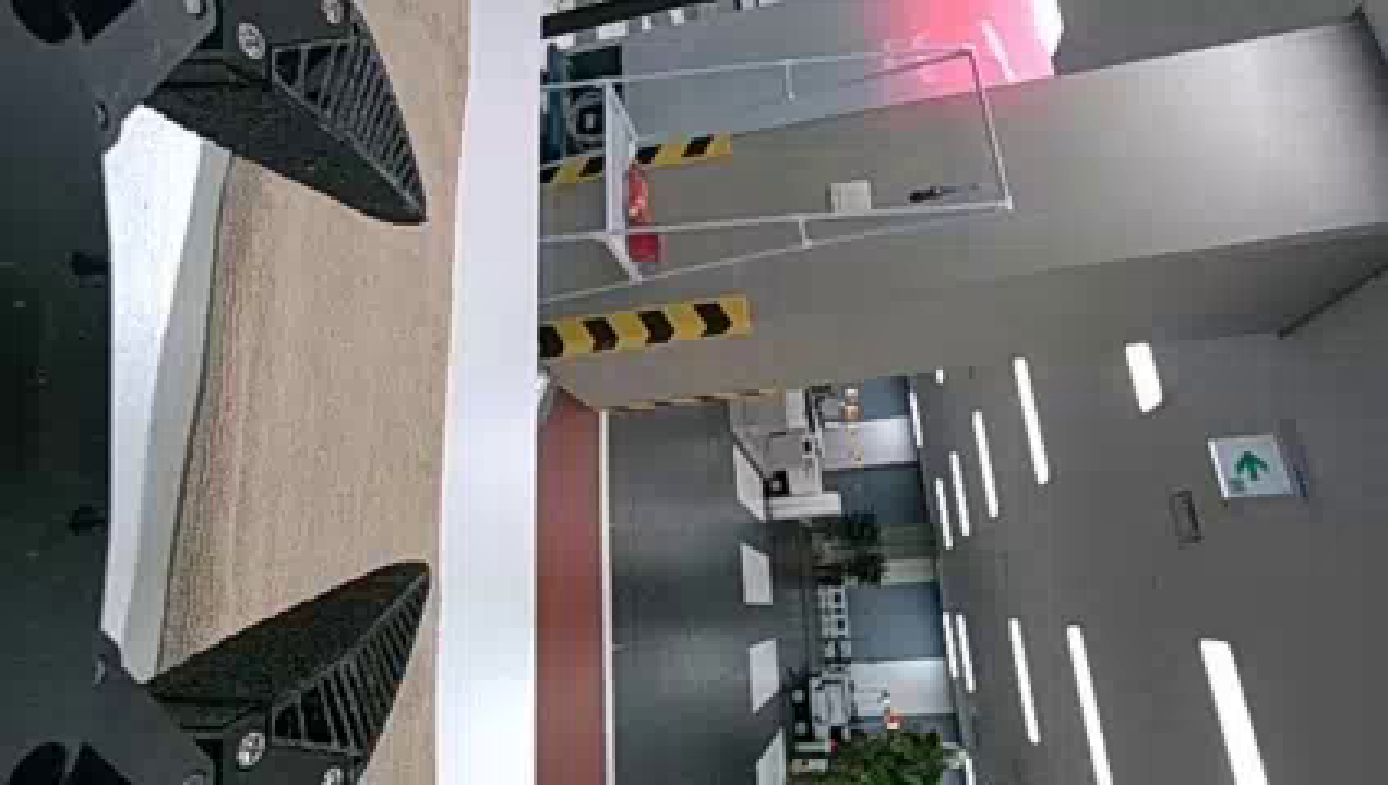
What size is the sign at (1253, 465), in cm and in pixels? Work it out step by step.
Real size ≈ 21.9 cm
Edges: (1251, 435), (1255, 494)
Apparent size = √((1255 − 1251)² + (494 − 435)²) = 59 px
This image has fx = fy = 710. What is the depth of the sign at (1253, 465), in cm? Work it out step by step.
Distance = focal length × real size / apparent size = 710 × 21.9 / 59 = 263.5 cm
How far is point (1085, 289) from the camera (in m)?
2.20
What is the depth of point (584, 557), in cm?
301.4
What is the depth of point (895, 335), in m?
2.44
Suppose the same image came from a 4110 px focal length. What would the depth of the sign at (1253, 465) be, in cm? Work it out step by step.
Distance = focal length × real size / apparent size = 4110 × 21.9 / 59 = 1525.6 cm
